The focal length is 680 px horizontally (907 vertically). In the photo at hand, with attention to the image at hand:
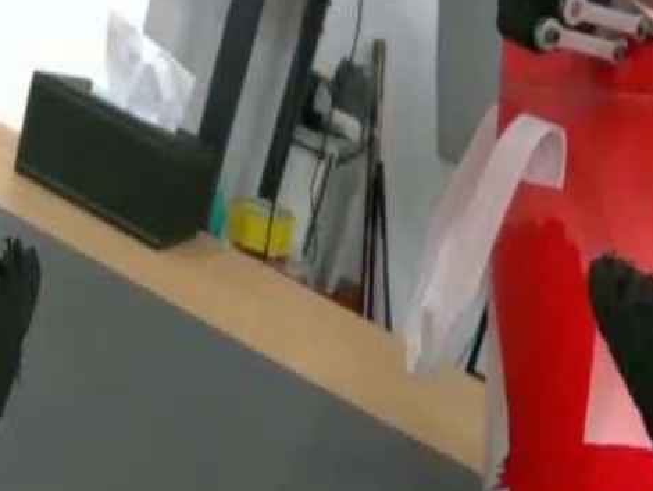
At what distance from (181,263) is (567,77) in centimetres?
51.1

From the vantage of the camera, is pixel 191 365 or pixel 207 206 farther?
pixel 207 206

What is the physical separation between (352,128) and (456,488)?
7.246 ft

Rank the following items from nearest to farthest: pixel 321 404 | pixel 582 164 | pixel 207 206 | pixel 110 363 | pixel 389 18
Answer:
pixel 582 164
pixel 110 363
pixel 321 404
pixel 207 206
pixel 389 18

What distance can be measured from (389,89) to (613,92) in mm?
2793

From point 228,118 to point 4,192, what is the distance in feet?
1.334

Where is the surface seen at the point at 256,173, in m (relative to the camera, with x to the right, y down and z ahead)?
(-0.161, -0.120, 1.501)

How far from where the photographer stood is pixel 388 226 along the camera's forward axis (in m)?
3.120

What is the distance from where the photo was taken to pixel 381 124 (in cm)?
288.1

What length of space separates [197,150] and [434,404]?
350 mm

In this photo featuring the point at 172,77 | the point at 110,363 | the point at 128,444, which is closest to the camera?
the point at 128,444

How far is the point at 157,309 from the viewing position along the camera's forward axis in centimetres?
60.9

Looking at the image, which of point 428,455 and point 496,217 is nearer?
point 496,217

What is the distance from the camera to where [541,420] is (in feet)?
1.053

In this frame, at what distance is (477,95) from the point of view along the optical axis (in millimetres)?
1942

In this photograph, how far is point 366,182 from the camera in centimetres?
301.7

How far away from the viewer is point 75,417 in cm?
42.3

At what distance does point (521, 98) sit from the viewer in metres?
0.353

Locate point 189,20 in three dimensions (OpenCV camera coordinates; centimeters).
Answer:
(-21.7, -26.4, 104.4)

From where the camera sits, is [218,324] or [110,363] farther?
[218,324]

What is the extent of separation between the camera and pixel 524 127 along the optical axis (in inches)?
13.26

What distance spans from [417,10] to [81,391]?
275.9 centimetres

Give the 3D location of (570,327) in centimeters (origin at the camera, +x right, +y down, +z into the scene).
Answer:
(10.8, 2.8, 31.1)
